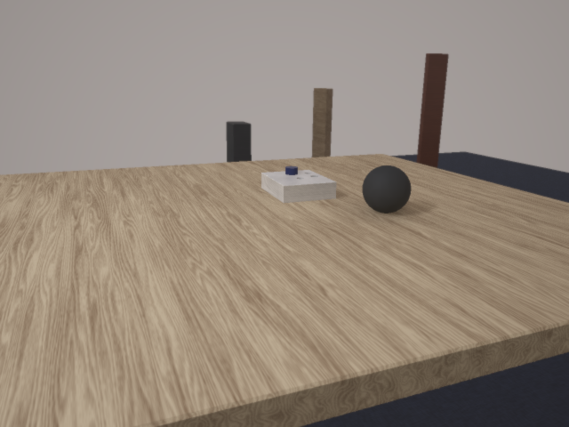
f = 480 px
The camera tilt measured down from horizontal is 16 degrees.
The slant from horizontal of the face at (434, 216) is 0 degrees.
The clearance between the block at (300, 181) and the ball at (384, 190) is 2.6 in.
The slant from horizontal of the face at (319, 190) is 90 degrees.
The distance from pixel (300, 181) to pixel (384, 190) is 5.9 in.
